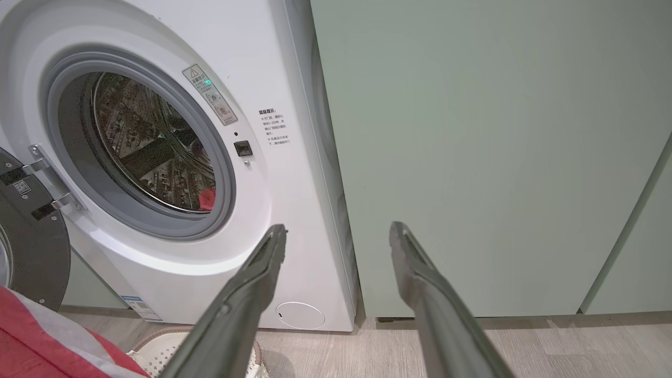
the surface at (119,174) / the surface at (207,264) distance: 27.5 centimetres
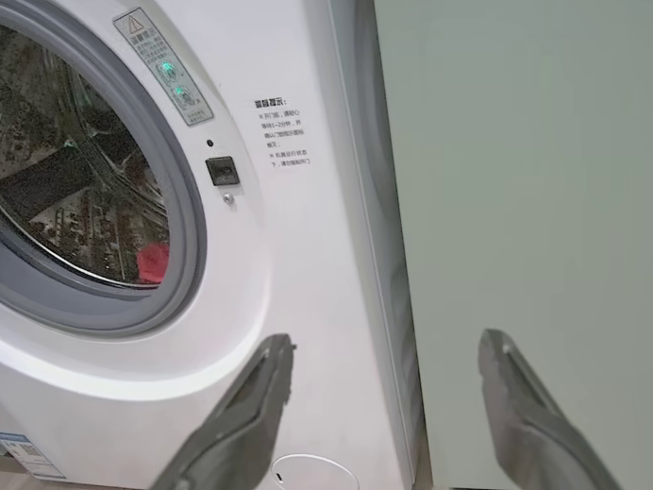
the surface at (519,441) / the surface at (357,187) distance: 28.7 centimetres
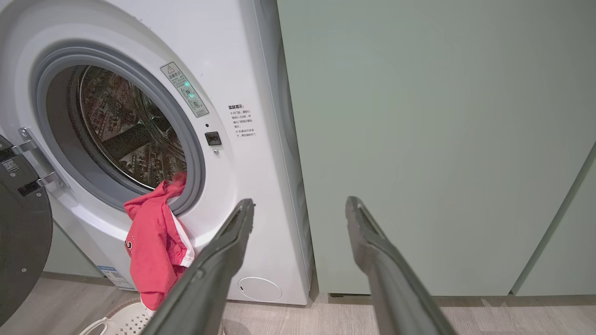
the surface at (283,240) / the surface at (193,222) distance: 20.1 centimetres
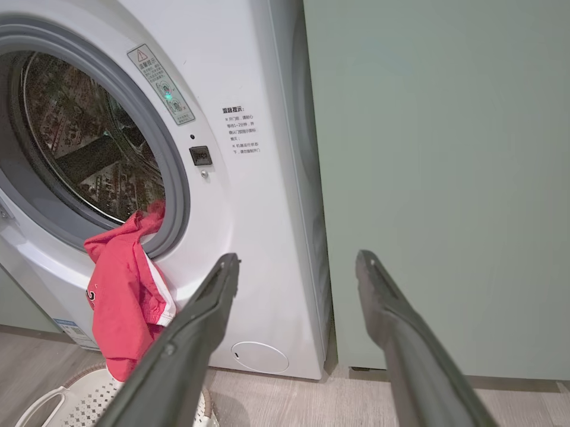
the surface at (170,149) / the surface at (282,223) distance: 15.9 centimetres
